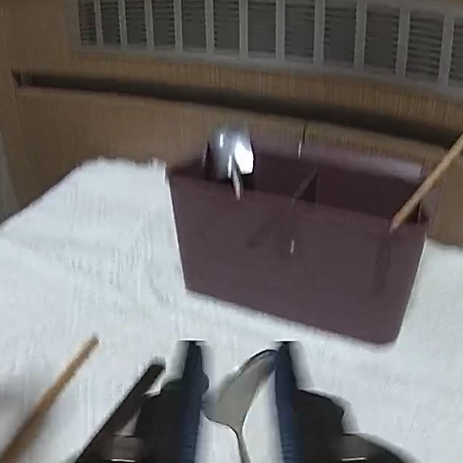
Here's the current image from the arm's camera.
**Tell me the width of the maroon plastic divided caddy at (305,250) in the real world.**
Approx. 17.5 cm.

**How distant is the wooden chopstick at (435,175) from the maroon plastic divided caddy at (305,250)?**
Approx. 10.9 cm.

